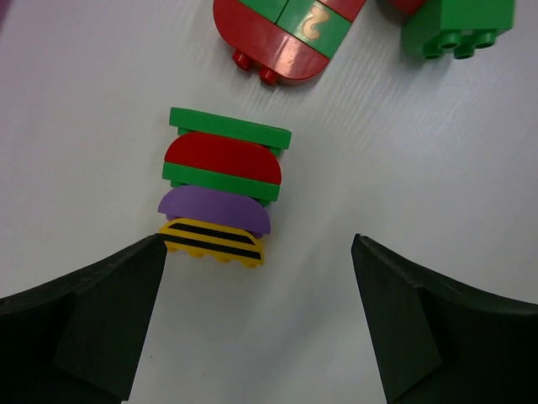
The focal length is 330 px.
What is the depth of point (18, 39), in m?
0.189
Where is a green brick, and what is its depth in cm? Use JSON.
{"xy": [458, 27], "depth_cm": 14.2}
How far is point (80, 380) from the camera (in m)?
0.085
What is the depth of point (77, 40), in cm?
18.9
